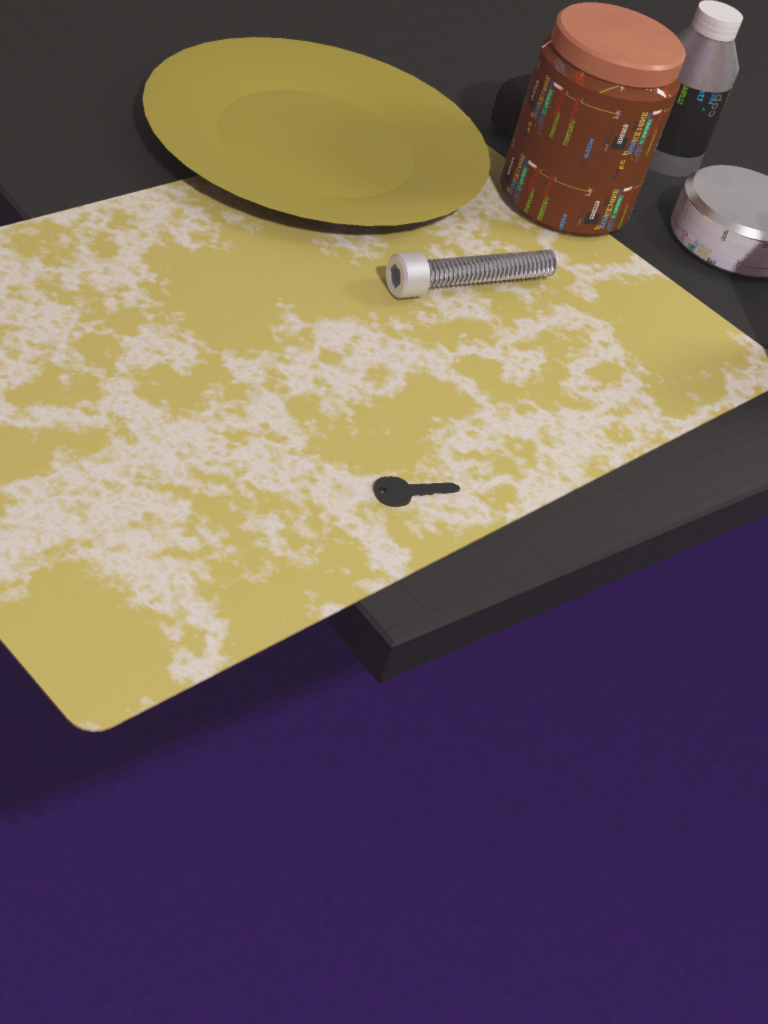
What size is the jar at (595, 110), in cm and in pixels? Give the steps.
Physical size ≈ 13.9 cm
Opposite edges: (555, 231), (629, 9)
Apparent size = √((629 − 555)² + (231 − 9)²) = 234 px
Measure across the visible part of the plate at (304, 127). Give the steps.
Physical size ≈ 21.8 cm
Opposite edges: (145, 88), (488, 174)
Apparent size = √((488 − 145)² + (174 − 88)²) = 354 px
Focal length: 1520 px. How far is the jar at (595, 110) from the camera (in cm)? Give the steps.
Distance = focal length × physical size / apparent size = 1520 × 13.9 / 234 = 90.3 cm
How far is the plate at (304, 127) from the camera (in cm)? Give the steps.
Distance = focal length × physical size / apparent size = 1520 × 21.8 / 354 = 93.6 cm
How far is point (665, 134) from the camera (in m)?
1.02
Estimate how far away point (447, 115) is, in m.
1.00
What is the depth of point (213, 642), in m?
0.64
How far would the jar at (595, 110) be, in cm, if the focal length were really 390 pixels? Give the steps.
Distance = focal length × physical size / apparent size = 390 × 13.9 / 234 = 23.2 cm
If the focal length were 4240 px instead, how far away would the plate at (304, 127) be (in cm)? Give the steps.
Distance = focal length × physical size / apparent size = 4240 × 21.8 / 354 = 261.1 cm
